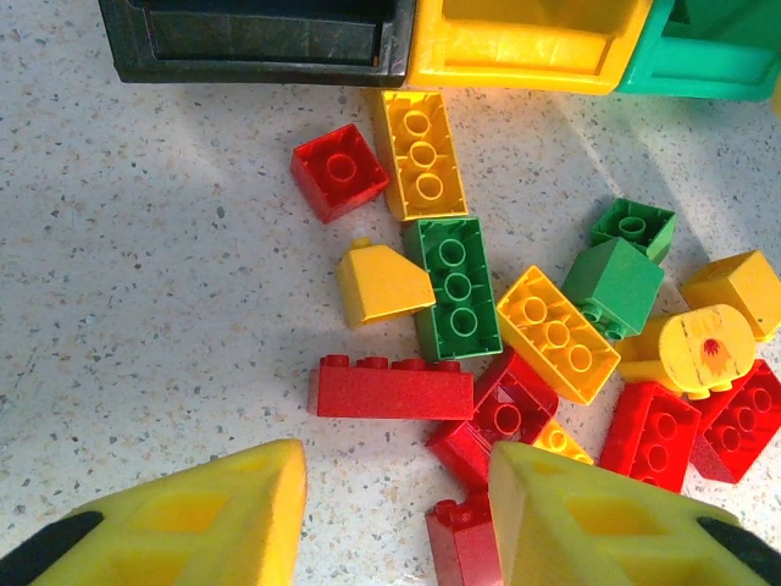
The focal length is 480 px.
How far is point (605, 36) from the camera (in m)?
0.237
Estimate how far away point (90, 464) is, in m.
0.179
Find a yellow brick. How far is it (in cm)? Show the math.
Pixel: (741, 281)
Opposite edges: (713, 263), (770, 338)
Apparent size = √((770 - 713)² + (338 - 263)²) = 94 px
Real size ≈ 5.0 cm
Depth = focal length · real size / apparent size = 480 · 5.0 / 94 = 25.5 cm
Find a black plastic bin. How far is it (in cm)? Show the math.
Pixel: (294, 42)
Opposite edges: (110, 43), (409, 43)
Apparent size = 409 - 110 = 299 px
Real size ≈ 11.8 cm
Depth = focal length · real size / apparent size = 480 · 11.8 / 299 = 18.9 cm
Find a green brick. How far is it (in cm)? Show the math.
Pixel: (459, 329)
Opposite edges: (438, 219), (463, 357)
Apparent size = √((463 - 438)² + (357 - 219)²) = 140 px
Real size ≈ 6.4 cm
Depth = focal length · real size / apparent size = 480 · 6.4 / 140 = 21.9 cm
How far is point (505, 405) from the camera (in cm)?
20.7
